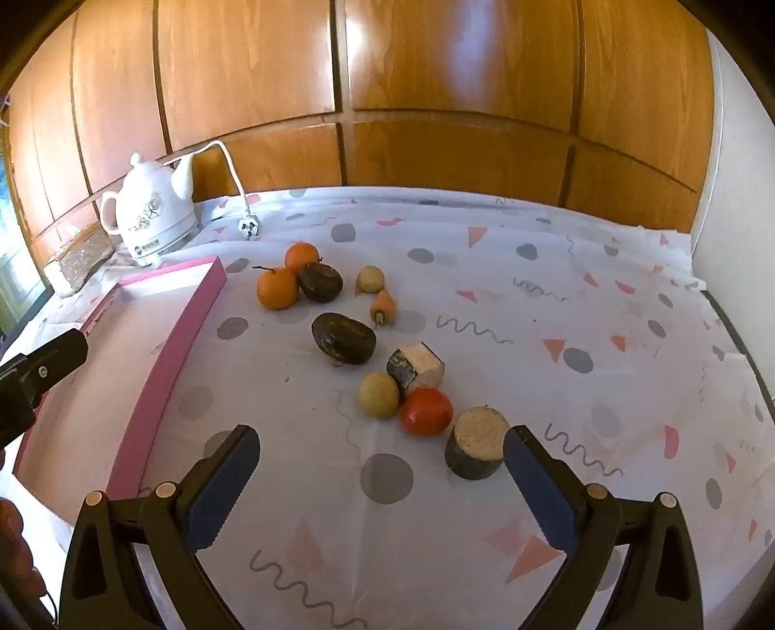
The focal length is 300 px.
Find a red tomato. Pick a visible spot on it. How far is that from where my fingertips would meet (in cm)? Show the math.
Where the fingertips would meet: at (383, 420), depth: about 12.9 cm
Red tomato: at (426, 414), depth: about 16.7 cm
Forward = object depth - fingertip depth = 16.7 - 12.9 = 3.8 cm
Right of the fingertips: about 2.5 cm
Down from the fingertips: about 0.7 cm
Total distance = sqrt(forward^2 + right^2 + down^2) = sqrt(3.8^2 + 2.5^2 + 0.7^2) = 4.6 cm
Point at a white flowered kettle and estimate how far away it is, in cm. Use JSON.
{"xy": [154, 215], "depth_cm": 34.5}
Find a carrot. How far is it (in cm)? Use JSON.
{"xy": [383, 307], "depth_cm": 24.1}
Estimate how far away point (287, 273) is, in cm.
26.0
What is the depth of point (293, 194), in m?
0.442
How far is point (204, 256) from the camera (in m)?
0.344
